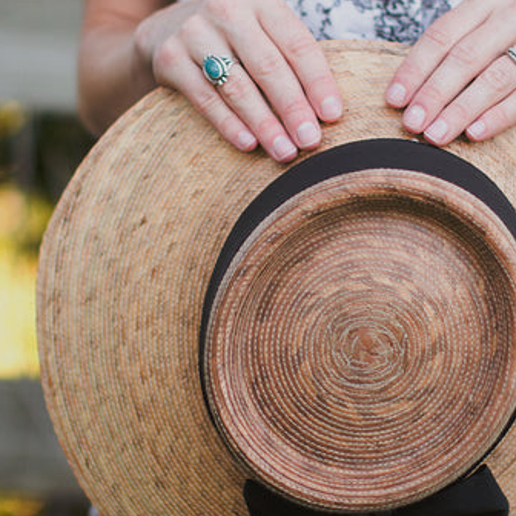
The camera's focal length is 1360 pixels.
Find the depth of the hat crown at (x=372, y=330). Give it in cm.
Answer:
Roughly 73.2 cm.
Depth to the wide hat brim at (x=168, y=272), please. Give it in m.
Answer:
Maybe 0.768 m.
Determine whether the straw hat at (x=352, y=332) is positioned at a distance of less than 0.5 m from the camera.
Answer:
no
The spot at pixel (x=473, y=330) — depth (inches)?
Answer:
Depth: 29.1 in.
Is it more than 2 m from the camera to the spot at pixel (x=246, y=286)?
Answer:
no
